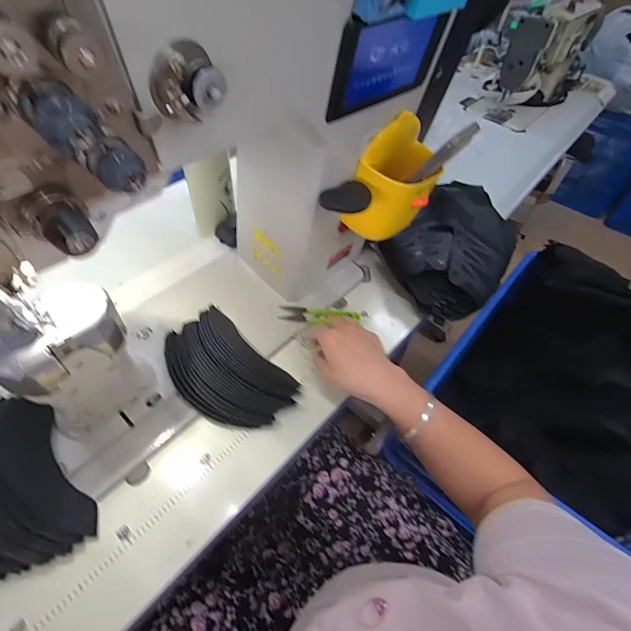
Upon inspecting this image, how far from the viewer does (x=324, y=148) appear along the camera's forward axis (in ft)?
1.157

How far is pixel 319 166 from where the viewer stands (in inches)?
14.49

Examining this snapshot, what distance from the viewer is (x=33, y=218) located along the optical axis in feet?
0.598

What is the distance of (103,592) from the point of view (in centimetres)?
34.2

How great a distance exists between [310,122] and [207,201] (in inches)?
12.21

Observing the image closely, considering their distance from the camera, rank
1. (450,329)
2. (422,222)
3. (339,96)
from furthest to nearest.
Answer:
(450,329) → (422,222) → (339,96)

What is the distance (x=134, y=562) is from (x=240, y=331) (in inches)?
11.01

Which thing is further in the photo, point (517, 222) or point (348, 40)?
point (517, 222)

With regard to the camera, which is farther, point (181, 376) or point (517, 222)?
point (517, 222)

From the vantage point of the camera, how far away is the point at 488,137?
1.057m

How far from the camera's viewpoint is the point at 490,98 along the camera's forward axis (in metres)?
1.120

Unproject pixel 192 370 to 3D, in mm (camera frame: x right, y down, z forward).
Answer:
(-148, 67, 444)

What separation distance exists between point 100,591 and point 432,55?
0.602 metres

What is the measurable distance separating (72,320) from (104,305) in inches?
1.02

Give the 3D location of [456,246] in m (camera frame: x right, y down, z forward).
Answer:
(0.219, -0.106, 0.570)

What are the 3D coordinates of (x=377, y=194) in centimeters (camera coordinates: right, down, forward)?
(7.1, -13.9, 42.1)

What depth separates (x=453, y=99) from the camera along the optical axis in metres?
1.087

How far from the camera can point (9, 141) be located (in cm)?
16.0

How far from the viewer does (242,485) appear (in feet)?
1.362

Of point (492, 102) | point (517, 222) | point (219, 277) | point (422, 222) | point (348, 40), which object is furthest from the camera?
point (517, 222)

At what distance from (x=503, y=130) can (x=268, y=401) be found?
1.043 m

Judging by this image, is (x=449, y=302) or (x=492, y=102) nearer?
(x=449, y=302)

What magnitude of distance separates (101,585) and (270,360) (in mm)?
285
